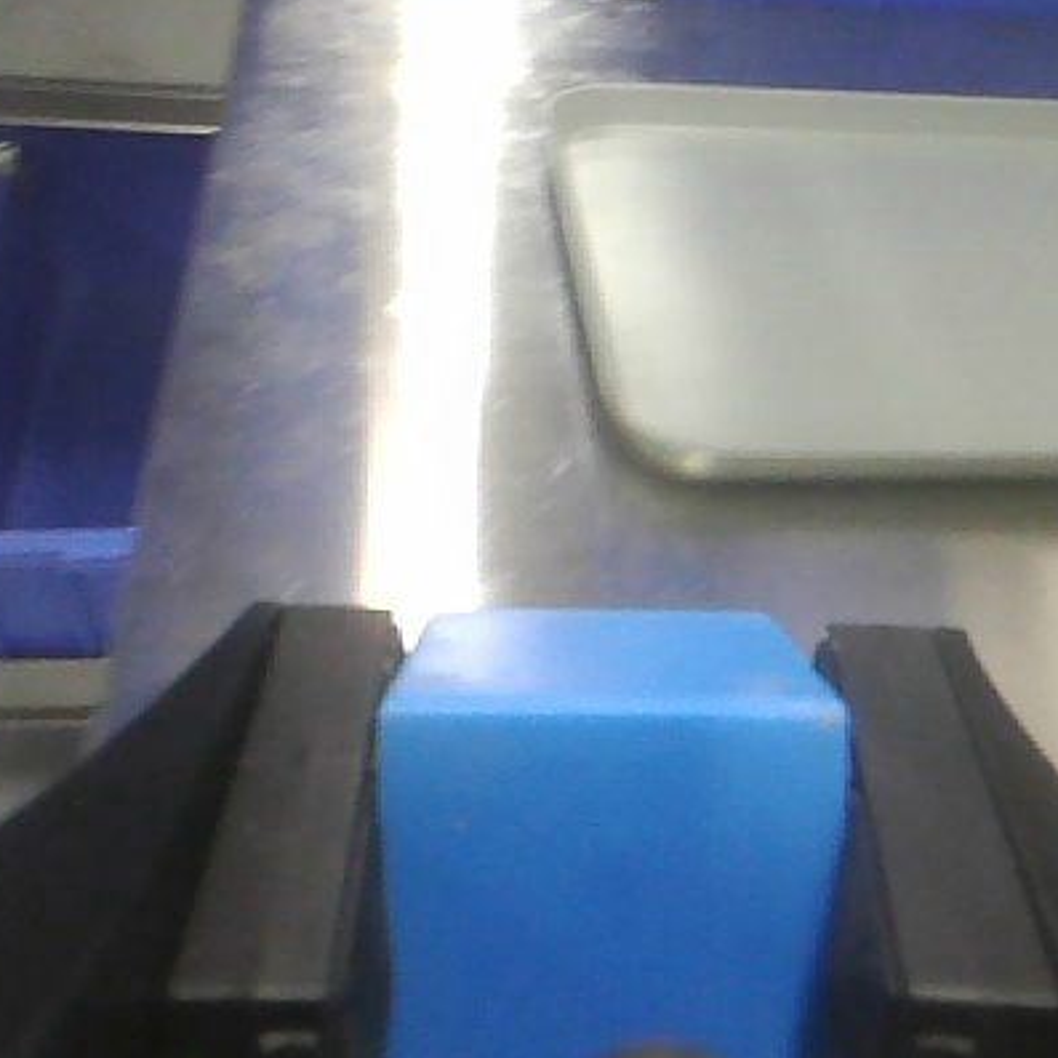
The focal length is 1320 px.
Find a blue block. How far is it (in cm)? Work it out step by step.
Location: (614, 915)
Edge pixels: (615, 611), (615, 1051)
Size in pixels = 1051 - 611 = 440 px
Actual size ≈ 3.5 cm
Distance = focal length × actual size / size in pixels = 1320 × 3.5 / 440 = 10.5 cm
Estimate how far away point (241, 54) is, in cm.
59.1
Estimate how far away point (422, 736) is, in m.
0.095
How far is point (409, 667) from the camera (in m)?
0.103
